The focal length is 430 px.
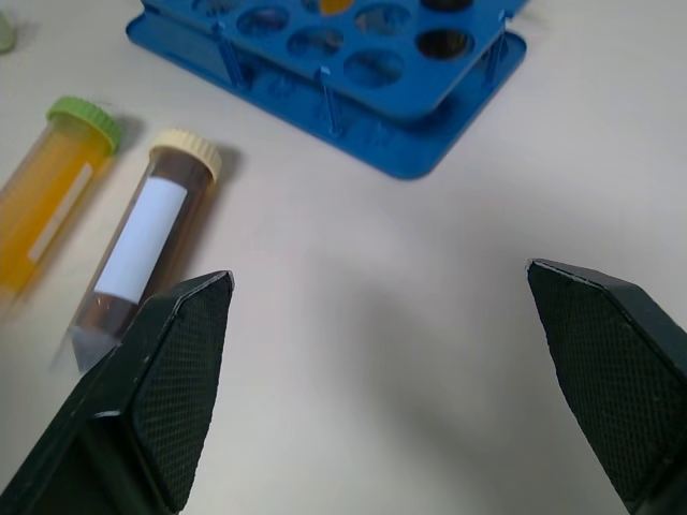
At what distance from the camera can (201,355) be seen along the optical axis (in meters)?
0.079

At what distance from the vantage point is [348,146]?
8.96 inches

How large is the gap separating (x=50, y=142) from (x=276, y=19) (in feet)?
0.458

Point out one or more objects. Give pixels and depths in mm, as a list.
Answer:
- rack (430, 138): 226 mm
- brown tube (139, 243): 182 mm

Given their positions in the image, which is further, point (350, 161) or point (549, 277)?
point (350, 161)

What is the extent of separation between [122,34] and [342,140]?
21.3 cm

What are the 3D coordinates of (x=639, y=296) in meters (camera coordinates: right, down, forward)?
(0.051, 0.007, 0.071)

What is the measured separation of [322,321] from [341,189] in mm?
74

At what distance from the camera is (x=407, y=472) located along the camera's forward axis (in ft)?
0.489

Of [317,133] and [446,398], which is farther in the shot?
[317,133]

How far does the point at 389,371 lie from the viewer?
0.168 metres

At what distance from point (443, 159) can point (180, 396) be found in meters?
0.190

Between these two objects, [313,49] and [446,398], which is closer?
[446,398]

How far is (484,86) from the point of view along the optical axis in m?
0.238

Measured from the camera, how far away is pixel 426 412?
0.518 feet

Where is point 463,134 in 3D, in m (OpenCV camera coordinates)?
(0.068, -0.066, 0.230)

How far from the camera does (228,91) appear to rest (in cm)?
26.7

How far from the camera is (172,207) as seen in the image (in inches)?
7.63
